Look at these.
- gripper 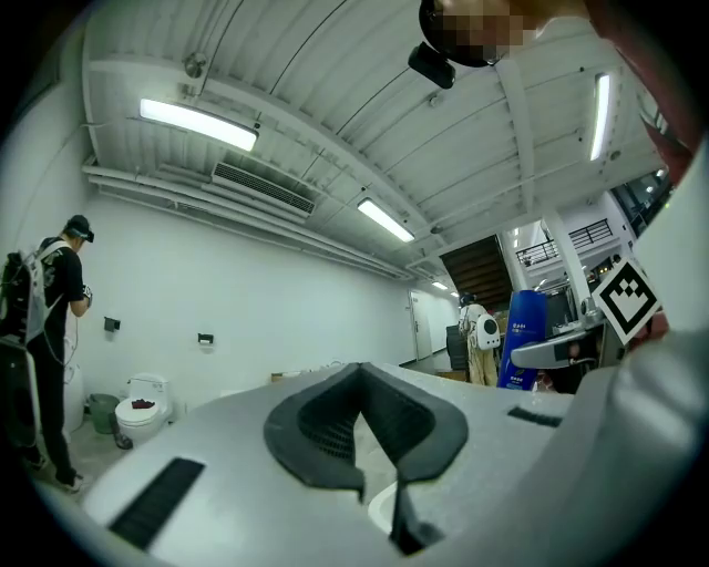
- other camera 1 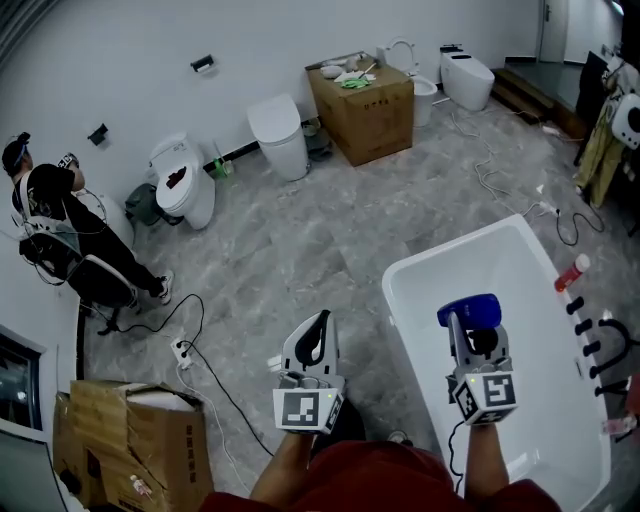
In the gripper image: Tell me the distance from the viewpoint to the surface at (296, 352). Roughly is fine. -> 2.2 m
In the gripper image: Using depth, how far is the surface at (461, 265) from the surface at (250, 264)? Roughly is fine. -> 4.3 m
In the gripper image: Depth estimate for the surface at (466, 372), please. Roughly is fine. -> 2.1 m
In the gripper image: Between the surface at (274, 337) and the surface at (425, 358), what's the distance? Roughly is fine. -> 4.5 m
